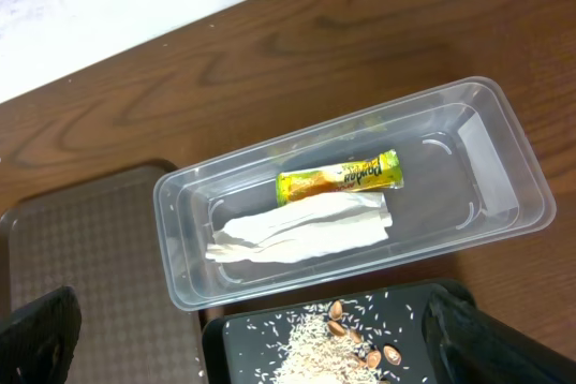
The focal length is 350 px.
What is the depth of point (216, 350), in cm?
39.6
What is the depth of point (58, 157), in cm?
51.3
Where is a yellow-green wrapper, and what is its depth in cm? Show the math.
Position in the image: (372, 173)
Opposite edges: (276, 192), (399, 167)
Size in pixels = sqrt((399 - 276)^2 + (192 - 167)^2) = 126 px
True size: about 13.1 cm
Depth = focal length * true size / size in pixels = 350 * 13.1 / 126 = 36.4 cm
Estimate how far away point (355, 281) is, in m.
0.37
